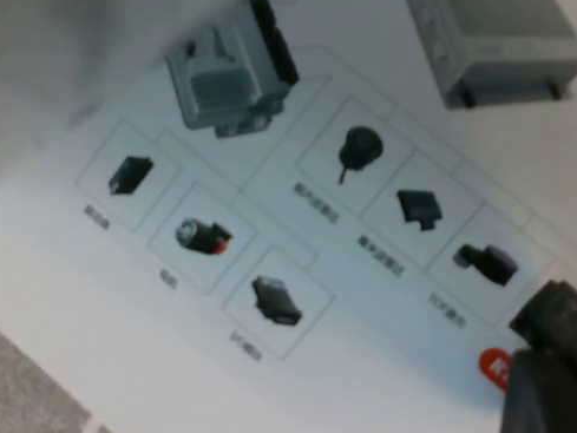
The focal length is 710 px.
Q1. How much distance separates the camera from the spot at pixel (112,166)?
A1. Close to 13.8 cm.

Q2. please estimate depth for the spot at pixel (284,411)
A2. About 13.7 cm from the camera.

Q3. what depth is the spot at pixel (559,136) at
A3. Depth: 12.5 cm.

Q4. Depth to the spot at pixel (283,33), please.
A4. Close to 13.1 cm.

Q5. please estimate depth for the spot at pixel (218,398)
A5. About 13.9 cm from the camera.

